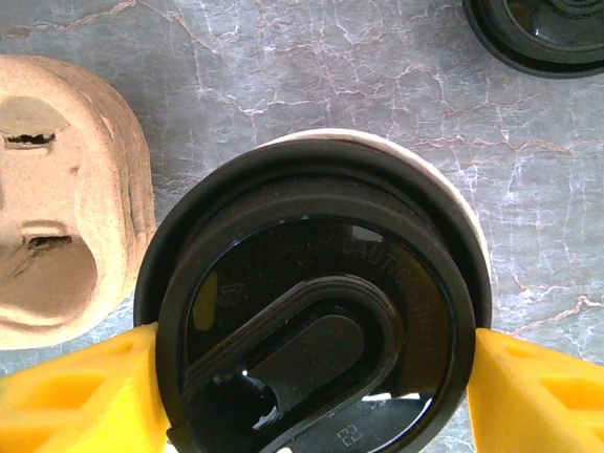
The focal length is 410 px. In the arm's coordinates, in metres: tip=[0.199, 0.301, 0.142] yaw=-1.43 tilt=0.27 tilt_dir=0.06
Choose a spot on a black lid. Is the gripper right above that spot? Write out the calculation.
Black lid: at (245, 254)
Where the gripper would land: (323, 352)
Offset right in the image ≈ -0.016 m
Offset up in the image ≈ 0.024 m
Image right, in the arm's axes = (cos(yaw), sin(yaw)) = (cos(-1.43), sin(-1.43)) = (0.140, -0.990)
Image up, in the arm's axes = (-sin(yaw), cos(yaw)) = (0.990, 0.140)
Move = offset right × image right + offset up × image up = -0.016 × (0.140, -0.990) + 0.024 × (0.990, 0.140) = (0.022, 0.019) m
Target = tip + move = (0.199, 0.301) + (0.022, 0.019) = (0.221, 0.320) m
Length of the move = √(0.022² + 0.019²) = 0.029 m
Lined up (within 0.02 m)? 0.029 ≥ 0.02, so no
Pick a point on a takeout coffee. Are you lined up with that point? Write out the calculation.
Takeout coffee: at (313, 297)
Where the gripper would land: (323, 352)
Offset right in the image ≈ -0.002 m
Offset up in the image ≈ 0.015 m
Image right, in the arm's axes = (cos(yaw), sin(yaw)) = (cos(-1.43), sin(-1.43)) = (0.140, -0.990)
Image up, in the arm's axes = (-sin(yaw), cos(yaw)) = (0.990, 0.140)
Move = offset right × image right + offset up × image up = -0.002 × (0.140, -0.990) + 0.015 × (0.990, 0.140) = (0.015, 0.004) m
Target = tip + move = (0.199, 0.301) + (0.015, 0.004) = (0.214, 0.305) m
Length of the move = √(0.015² + 0.004²) = 0.016 m
Lined up (within 0.02 m)? 0.016 < 0.02, so yes
